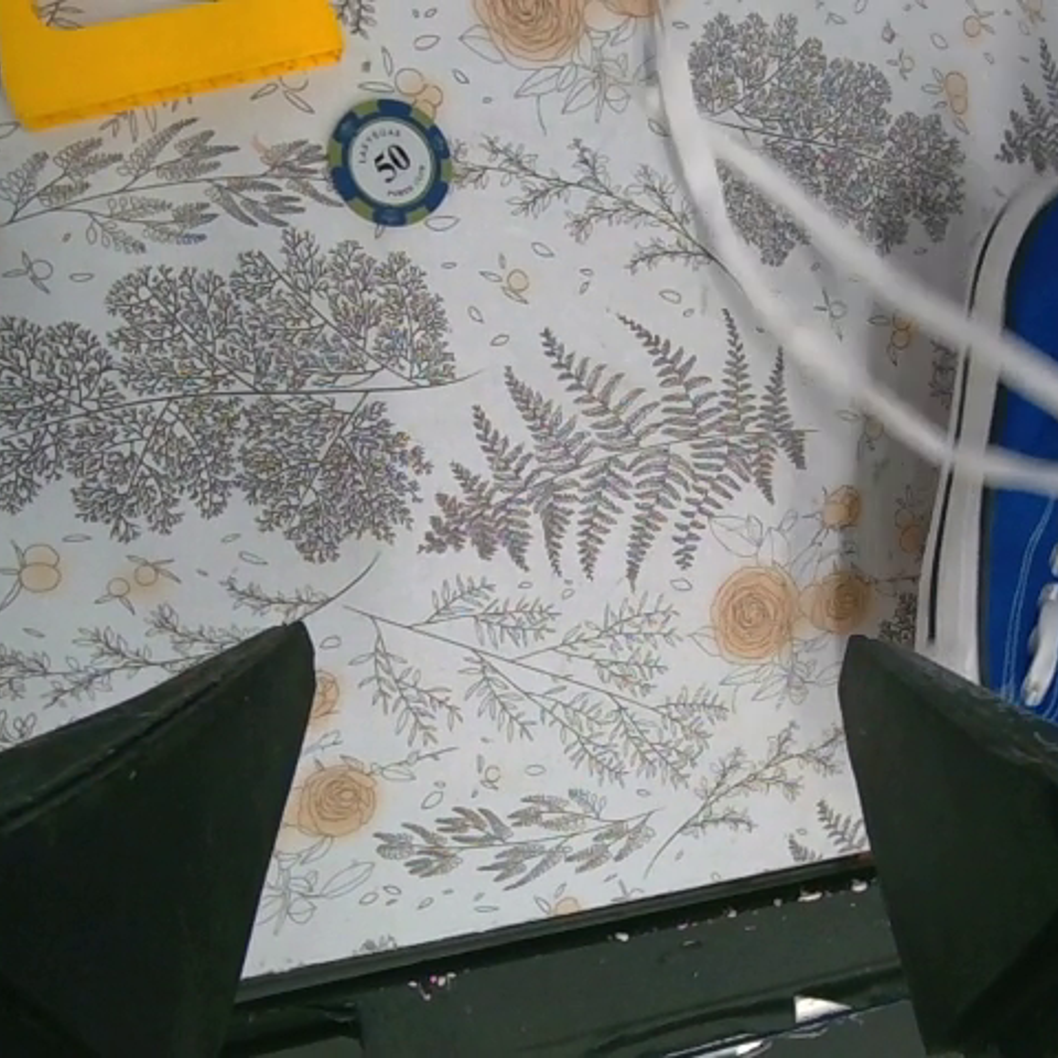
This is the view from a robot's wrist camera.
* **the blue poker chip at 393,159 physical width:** 1.6 inches
